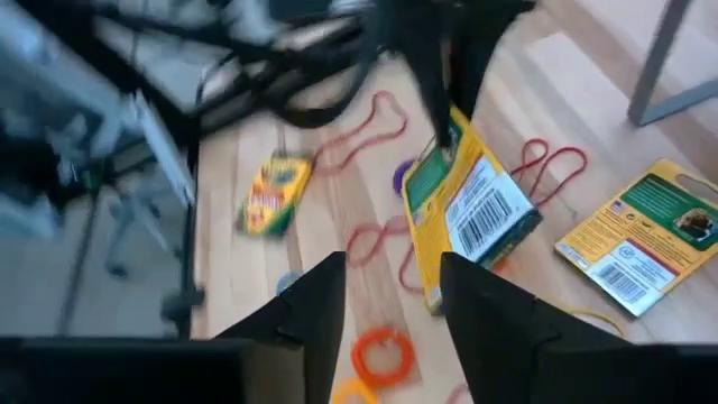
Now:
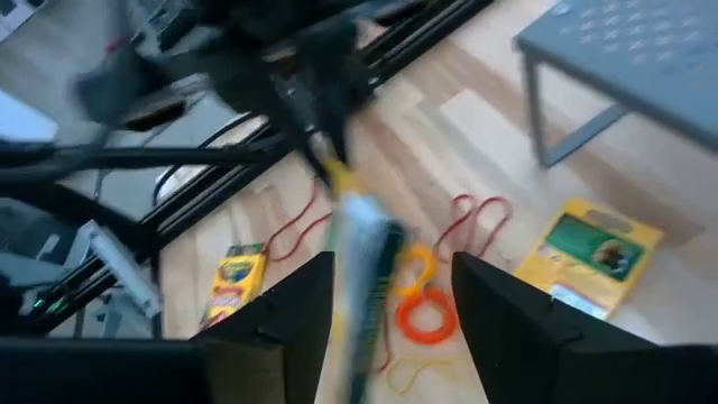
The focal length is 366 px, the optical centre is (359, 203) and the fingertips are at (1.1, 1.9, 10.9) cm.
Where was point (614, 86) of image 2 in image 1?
out of view
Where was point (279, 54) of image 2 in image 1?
out of view
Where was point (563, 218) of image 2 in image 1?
[647, 179]
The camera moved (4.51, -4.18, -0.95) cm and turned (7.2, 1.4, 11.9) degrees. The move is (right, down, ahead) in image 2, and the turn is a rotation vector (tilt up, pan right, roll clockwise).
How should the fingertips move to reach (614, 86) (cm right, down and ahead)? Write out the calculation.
Same point in image 1: out of view, so can't triangulate
Estimated depth ≈ 19.0 cm
Right of the camera ≈ 13.4 cm
Down from the camera ≈ -6.1 cm
From the fingertips = (right, down, depth) - fingertips = (13.4, -6.1, 19.0) - (1.1, 1.9, 10.9) = (12.3, -8.0, 8.1) cm
If I closed now, would that point be between the fingertips? no
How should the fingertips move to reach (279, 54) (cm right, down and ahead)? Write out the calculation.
Same point in image 1: out of view, so can't triangulate
Estimated depth ≈ 17.4 cm
Right of the camera = (x - centre x) · depth / focal length = (279 - 359) · 17.4 / 366 = -3.8 cm
Down from the camera = (y - centre y) · depth / focal length = (54 - 203) · 17.4 / 366 = -7.1 cm
From the fingertips = (right, down, depth) - fingertips = (-3.8, -7.1, 17.4) - (1.1, 1.9, 10.9) = (-4.9, -9.0, 6.5) cm
If I closed now, would that point be between the fingertips? no
